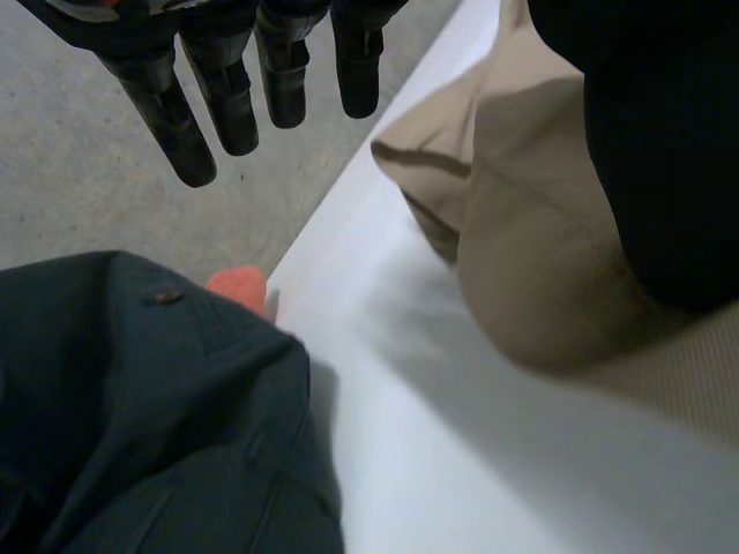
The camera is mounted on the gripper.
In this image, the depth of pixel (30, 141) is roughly 48.8 centimeters.
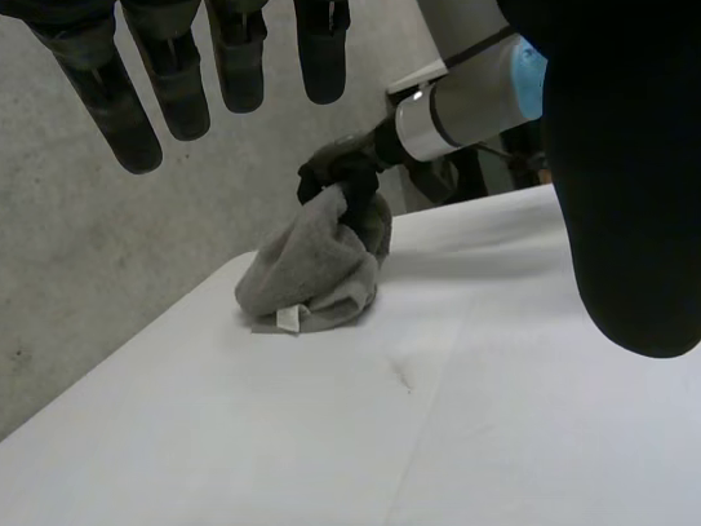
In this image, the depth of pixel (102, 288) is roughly 74.5 centimeters.
